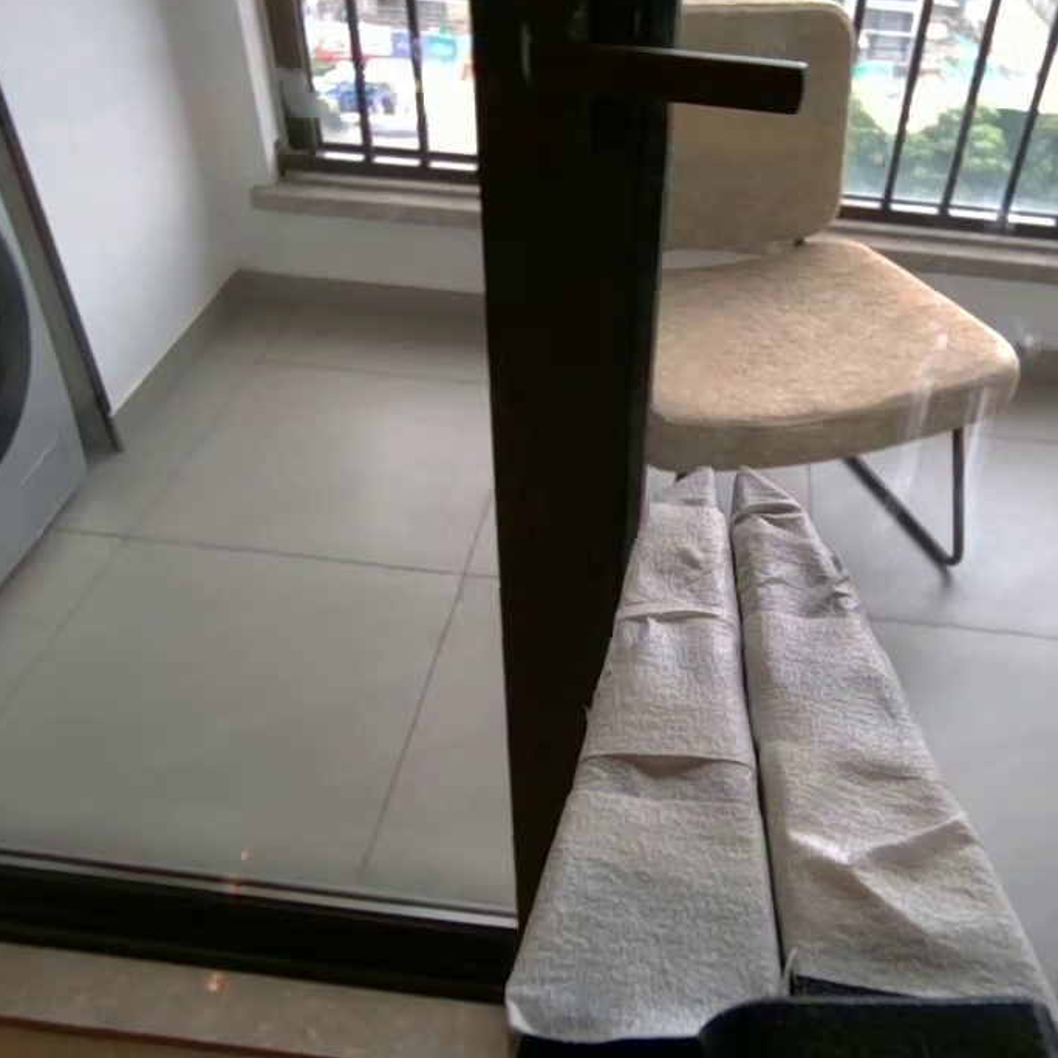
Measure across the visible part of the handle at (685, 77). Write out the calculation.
True span ≈ 11.6 cm
Opposite edges: (532, 65), (805, 88)
Span in the image = √((805 - 532)² + (88 - 65)²) = 274 px
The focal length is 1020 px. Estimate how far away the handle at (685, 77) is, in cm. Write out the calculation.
Depth = focal length × true span / span in the image = 1020 × 11.6 / 274 = 43.2 cm
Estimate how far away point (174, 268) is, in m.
2.012
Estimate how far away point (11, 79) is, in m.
1.503
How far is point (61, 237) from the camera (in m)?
1.651
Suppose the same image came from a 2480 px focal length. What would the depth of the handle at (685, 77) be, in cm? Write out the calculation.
Depth = focal length × true span / span in the image = 2480 × 11.6 / 274 = 105.0 cm
